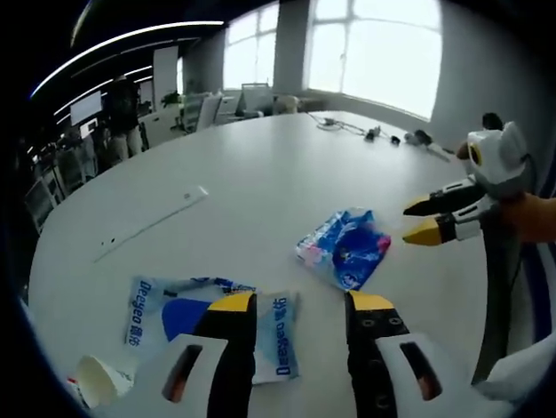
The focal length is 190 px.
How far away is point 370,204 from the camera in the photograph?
0.358 m

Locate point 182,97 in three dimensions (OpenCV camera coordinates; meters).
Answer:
(-1.633, -1.845, 2.441)

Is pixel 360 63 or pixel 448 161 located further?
pixel 360 63

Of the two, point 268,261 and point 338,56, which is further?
point 338,56

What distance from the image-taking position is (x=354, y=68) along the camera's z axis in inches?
65.72

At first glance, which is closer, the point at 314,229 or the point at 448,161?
the point at 314,229

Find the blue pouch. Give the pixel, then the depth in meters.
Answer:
(345, 248), 0.250 meters

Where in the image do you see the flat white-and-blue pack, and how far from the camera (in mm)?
(170, 320), 163 mm

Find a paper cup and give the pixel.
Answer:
(97, 380)

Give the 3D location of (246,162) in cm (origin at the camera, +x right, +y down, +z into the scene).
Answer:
(-8.9, -12.9, 50.8)

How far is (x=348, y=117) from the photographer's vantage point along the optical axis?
1.236 meters

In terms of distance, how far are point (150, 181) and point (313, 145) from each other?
21.33 inches

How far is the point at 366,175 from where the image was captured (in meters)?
0.465

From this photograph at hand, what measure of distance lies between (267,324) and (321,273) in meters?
0.093

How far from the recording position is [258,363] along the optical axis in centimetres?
13.6

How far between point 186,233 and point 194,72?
6.053m

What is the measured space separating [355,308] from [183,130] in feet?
10.587

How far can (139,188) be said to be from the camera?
415 mm

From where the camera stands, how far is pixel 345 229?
0.254 metres

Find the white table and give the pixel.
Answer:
(259, 172)

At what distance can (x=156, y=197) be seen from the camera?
378 mm
